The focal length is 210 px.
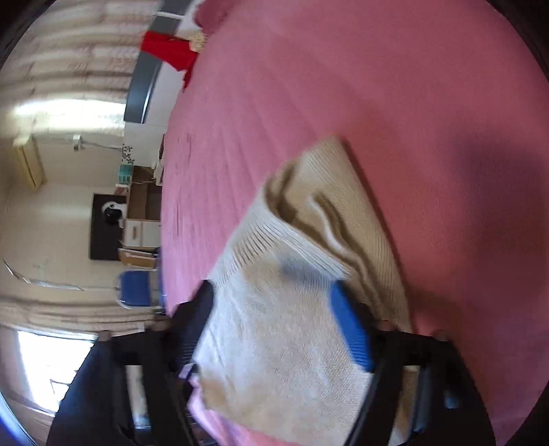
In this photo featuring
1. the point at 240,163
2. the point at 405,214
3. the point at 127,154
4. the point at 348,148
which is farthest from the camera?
the point at 127,154

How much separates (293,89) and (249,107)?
93mm

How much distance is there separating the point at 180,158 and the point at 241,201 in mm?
514

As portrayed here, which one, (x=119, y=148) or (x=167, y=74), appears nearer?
(x=167, y=74)

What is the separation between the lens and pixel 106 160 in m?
1.719

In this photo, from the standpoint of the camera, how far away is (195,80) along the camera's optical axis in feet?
2.269

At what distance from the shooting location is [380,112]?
115 millimetres

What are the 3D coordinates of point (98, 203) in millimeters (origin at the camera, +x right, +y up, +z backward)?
(-1876, 251, -1725)

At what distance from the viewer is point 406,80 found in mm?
94

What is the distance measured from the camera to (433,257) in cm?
8.9

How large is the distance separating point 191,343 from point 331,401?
0.117m

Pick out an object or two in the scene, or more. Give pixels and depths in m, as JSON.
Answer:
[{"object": "blue chair", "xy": [136, 288], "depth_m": 1.340}, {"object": "cabinet", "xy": [141, 219], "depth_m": 1.790}]

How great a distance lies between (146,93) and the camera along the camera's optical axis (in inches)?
45.30

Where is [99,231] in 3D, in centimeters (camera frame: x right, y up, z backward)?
(-184.1, -4.8, -170.9)

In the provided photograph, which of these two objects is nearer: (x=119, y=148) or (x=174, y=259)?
(x=174, y=259)

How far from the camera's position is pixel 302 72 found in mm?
179

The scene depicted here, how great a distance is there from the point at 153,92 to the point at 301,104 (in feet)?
5.309

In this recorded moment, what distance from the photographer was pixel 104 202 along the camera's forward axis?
1758 millimetres
